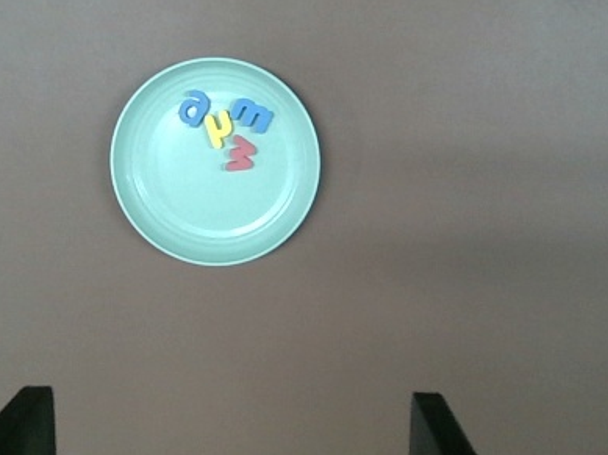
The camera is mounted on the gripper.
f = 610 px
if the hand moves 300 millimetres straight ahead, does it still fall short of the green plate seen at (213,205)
yes
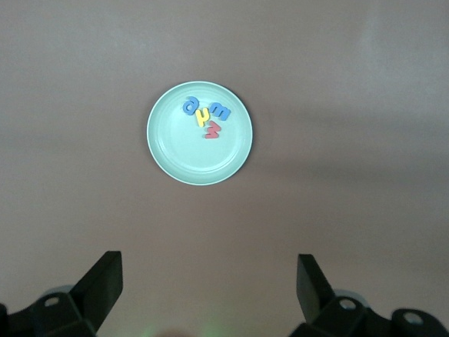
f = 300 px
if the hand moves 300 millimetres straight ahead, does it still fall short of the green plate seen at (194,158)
yes
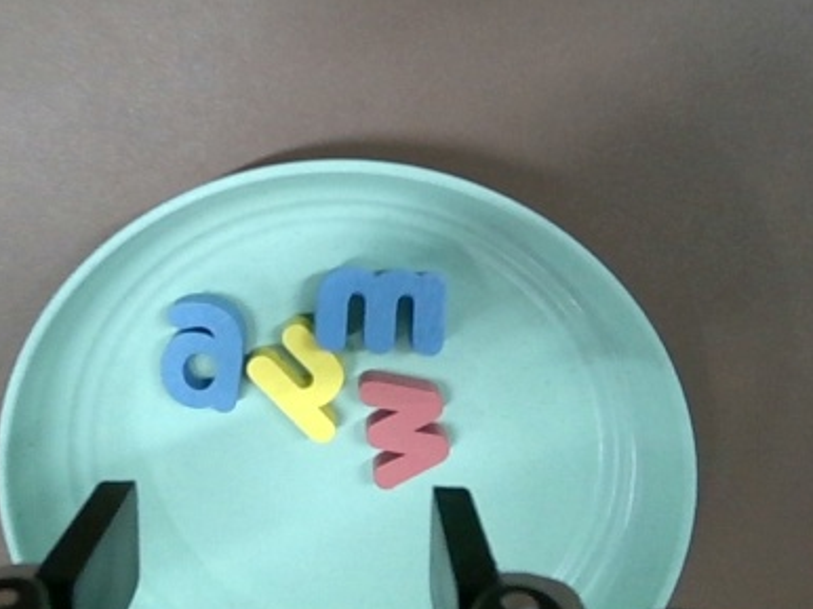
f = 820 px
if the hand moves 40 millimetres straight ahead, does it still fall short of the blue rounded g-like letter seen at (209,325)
yes
